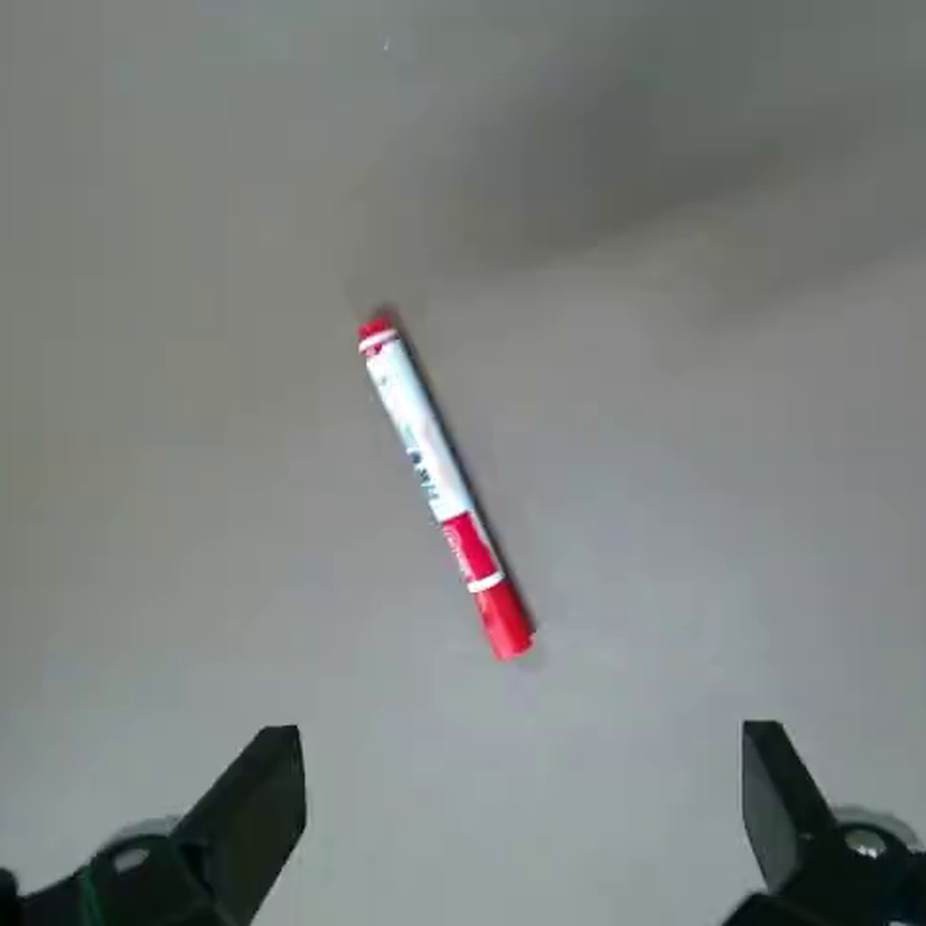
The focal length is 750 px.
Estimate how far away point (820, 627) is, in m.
0.297
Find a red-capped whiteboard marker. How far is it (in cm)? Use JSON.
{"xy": [388, 361], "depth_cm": 28.7}
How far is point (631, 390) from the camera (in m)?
0.287
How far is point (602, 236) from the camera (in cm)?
27.8
